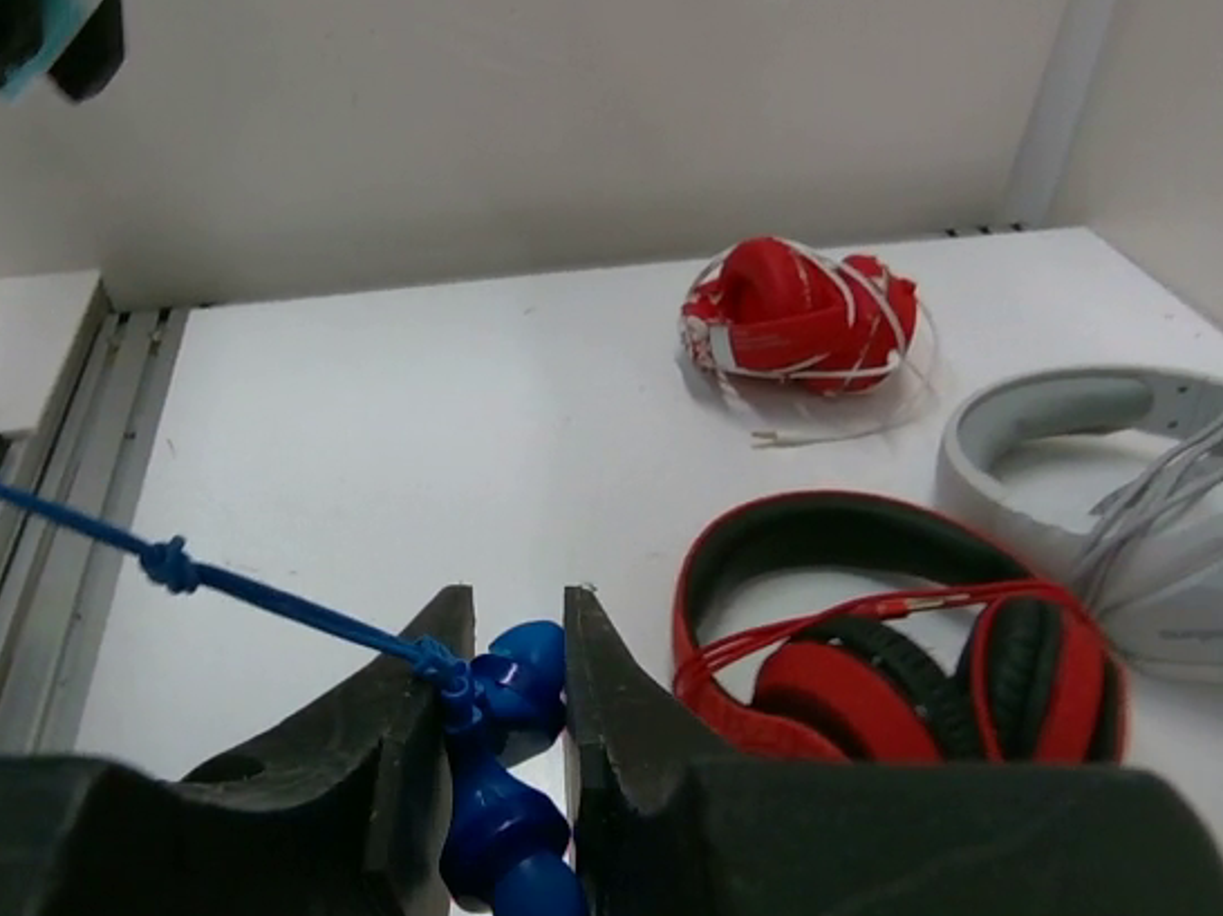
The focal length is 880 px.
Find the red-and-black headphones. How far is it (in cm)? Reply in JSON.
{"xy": [847, 690], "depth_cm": 29.0}
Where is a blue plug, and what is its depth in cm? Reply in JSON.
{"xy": [502, 854], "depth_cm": 10.3}
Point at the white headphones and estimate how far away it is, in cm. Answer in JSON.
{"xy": [1154, 558], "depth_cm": 34.7}
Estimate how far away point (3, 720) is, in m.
0.390
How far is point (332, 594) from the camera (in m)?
0.431
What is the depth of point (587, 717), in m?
0.090
